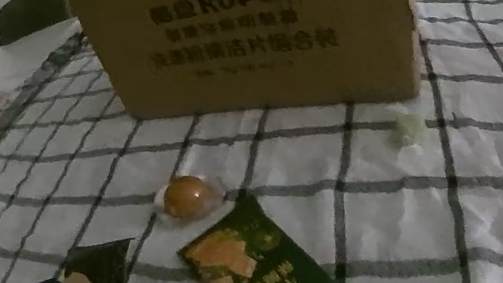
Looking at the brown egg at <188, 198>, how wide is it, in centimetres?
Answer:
3.0cm.
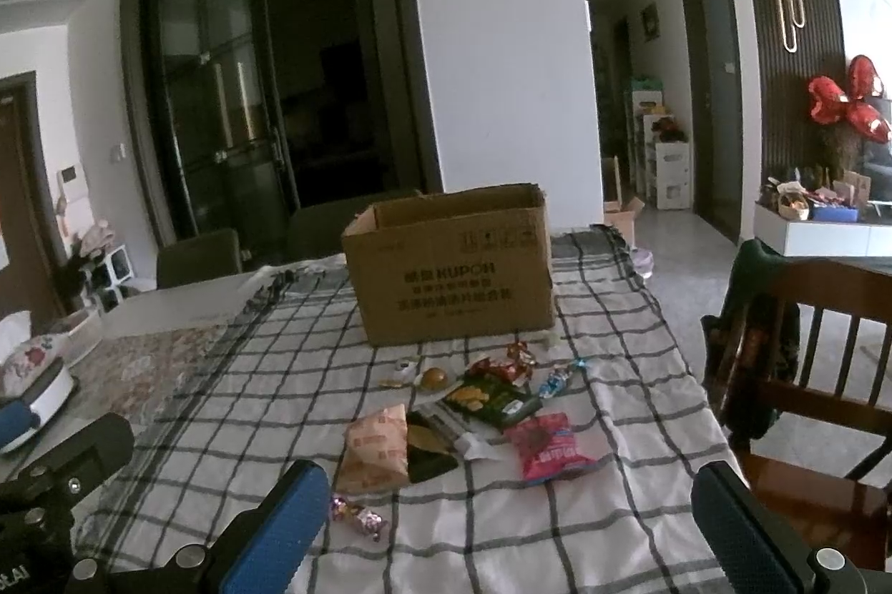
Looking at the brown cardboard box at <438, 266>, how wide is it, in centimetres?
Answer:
23.4cm.
